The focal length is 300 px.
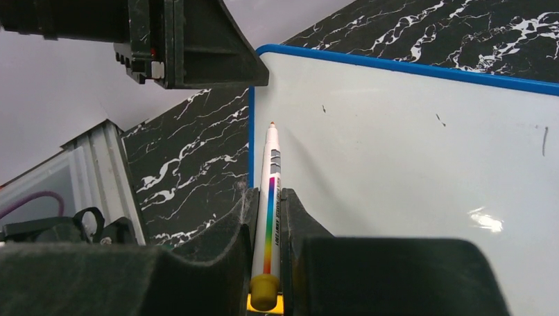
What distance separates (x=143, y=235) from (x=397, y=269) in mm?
432

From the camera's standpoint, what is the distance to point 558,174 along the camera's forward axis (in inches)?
6.83

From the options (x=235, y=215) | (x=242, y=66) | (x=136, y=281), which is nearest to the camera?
(x=136, y=281)

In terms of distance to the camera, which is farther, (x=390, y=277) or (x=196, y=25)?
(x=196, y=25)

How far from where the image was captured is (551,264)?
19.5 cm

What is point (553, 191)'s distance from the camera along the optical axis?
179mm

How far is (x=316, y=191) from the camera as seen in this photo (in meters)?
0.27

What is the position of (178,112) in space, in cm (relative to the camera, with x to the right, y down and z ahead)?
(-17.2, -7.7, 51.6)

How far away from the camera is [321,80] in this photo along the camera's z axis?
227mm

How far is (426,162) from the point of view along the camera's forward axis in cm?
21.1

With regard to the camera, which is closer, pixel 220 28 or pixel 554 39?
pixel 220 28

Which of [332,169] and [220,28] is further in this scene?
[332,169]

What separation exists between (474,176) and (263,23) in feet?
1.52

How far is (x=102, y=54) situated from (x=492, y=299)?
548mm

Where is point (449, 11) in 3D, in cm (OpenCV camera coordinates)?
(27.7, -23.8, 47.9)

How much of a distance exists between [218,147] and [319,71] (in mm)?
264

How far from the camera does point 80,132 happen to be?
1.748 feet

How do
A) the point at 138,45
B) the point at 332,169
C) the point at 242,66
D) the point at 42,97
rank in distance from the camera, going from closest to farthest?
the point at 138,45
the point at 242,66
the point at 332,169
the point at 42,97

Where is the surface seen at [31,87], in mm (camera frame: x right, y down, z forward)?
(-367, -104, 449)

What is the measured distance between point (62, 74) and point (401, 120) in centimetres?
49.0

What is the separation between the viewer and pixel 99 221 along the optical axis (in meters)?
0.41

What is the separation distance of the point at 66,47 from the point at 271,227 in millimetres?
479

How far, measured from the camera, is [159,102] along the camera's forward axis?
0.55m
